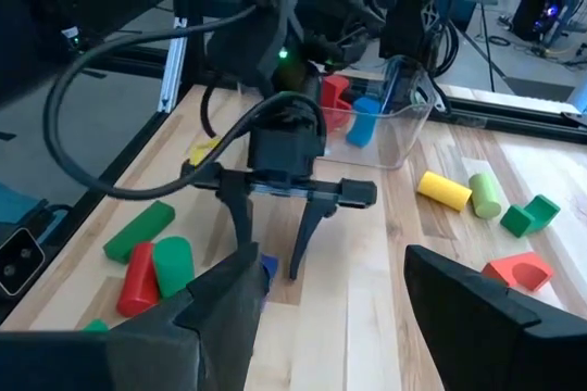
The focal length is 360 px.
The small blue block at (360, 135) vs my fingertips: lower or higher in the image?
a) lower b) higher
b) higher
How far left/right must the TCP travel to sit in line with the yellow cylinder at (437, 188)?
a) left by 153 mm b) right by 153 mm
b) right by 153 mm
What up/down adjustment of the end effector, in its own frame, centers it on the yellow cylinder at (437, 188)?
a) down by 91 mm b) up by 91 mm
a) down by 91 mm
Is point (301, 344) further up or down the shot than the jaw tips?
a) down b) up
a) down
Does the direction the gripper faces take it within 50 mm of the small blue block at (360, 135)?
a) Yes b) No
b) No
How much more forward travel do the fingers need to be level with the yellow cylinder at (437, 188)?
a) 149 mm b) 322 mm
b) 322 mm
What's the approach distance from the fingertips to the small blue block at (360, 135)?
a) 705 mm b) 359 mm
b) 359 mm
